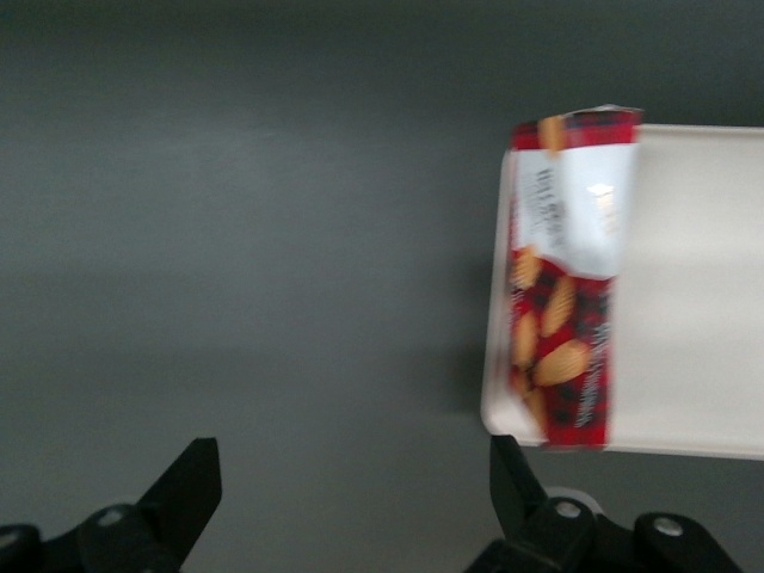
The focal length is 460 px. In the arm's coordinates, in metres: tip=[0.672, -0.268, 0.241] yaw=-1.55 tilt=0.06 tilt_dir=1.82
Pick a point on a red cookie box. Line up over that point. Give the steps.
Red cookie box: pixel (560, 336)
Going straight down, the gripper lands at: (385, 305)
Gap right in the picture: about 0.109 m
Gap up in the picture: about 0.006 m, after correcting for the viewing angle (in raw pixels, the point is below the landing spot)
Picture right, in the arm's axes = (cos(yaw), sin(yaw)) = (cos(-1.55), sin(-1.55)) = (0.021, -1.000)
Picture up, in the arm's axes = (-sin(yaw), cos(yaw)) = (1.000, 0.021)
Move = gap right * picture right + gap up * picture up = 0.109 * (0.021, -1.000) + 0.006 * (1.000, 0.021) = (0.008, -0.109) m
Goal = tip + move = (0.672, -0.268) + (0.008, -0.109) = (0.680, -0.377) m
Distance to move = sqrt(0.008^2 + (-0.109)^2) = 0.109 m
Already lined up (within 0.02 m)? 0.109 >= 0.02, so no
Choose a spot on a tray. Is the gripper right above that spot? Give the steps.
Tray: pixel (698, 346)
Going straight down, the gripper lands at: (385, 305)
Gap right in the picture: about 0.260 m
Gap up in the picture: about -0.035 m
Picture right, in the arm's axes = (cos(yaw), sin(yaw)) = (cos(-1.55), sin(-1.55)) = (0.021, -1.000)
Picture up, in the arm's axes = (-sin(yaw), cos(yaw)) = (1.000, 0.021)
Move = gap right * picture right + gap up * picture up = 0.260 * (0.021, -1.000) + (-0.035) * (1.000, 0.021) = (-0.030, -0.261) m
Goal = tip + move = (0.672, -0.268) + (-0.030, -0.261) = (0.642, -0.529) m
Distance to move = sqrt((-0.030)^2 + (-0.261)^2) = 0.263 m
Lined up (within 0.02 m)? 0.263 >= 0.02, so no
